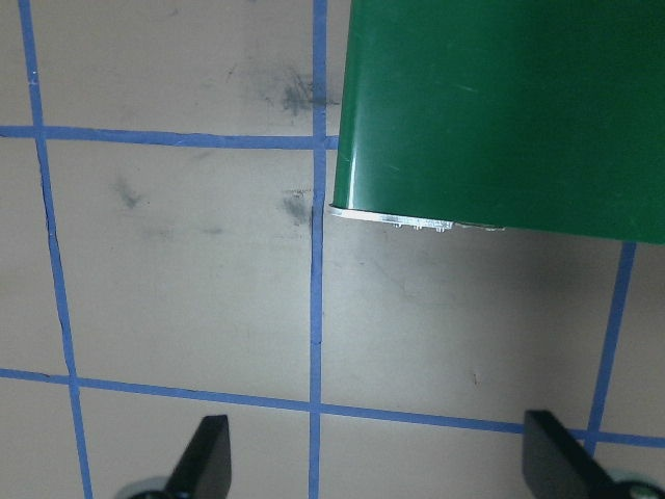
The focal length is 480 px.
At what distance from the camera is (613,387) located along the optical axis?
397 millimetres

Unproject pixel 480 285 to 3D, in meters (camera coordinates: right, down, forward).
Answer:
(0.116, 0.030, 0.390)

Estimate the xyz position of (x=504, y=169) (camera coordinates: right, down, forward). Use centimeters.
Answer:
(10.4, -4.9, 29.8)

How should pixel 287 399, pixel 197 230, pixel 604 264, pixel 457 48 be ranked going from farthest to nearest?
pixel 287 399 → pixel 197 230 → pixel 604 264 → pixel 457 48

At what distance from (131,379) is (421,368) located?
0.275 m

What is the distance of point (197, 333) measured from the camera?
438 mm

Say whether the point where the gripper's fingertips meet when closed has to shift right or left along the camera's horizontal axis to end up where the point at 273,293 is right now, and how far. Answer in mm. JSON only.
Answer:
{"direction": "left", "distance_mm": 67}

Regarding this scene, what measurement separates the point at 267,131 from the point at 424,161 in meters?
0.141

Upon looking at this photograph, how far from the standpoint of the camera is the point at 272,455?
0.461m

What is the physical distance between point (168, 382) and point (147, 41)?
11.82 inches

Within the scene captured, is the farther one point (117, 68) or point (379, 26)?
point (117, 68)

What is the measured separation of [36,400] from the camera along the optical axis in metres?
0.484

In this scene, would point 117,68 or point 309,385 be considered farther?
point 309,385

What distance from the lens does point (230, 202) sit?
40.1cm

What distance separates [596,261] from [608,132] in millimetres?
124

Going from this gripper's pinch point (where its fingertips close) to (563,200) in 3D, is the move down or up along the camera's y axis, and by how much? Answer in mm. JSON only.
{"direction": "up", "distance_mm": 88}

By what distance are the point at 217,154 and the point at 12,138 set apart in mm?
185

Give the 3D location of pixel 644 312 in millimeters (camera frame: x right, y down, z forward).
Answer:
(242, 50, 377)

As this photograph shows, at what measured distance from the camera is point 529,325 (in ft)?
1.288

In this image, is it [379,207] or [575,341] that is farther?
[575,341]

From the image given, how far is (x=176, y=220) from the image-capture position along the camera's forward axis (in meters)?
0.412

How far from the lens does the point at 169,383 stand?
0.456 m

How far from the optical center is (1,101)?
1.334ft

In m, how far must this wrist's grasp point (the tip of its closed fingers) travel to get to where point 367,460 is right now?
0.319

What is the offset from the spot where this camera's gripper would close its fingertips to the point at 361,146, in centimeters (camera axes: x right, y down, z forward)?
(0.3, -12.4, 14.5)

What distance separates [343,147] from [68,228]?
0.276 meters

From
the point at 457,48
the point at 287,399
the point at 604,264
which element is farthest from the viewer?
the point at 287,399
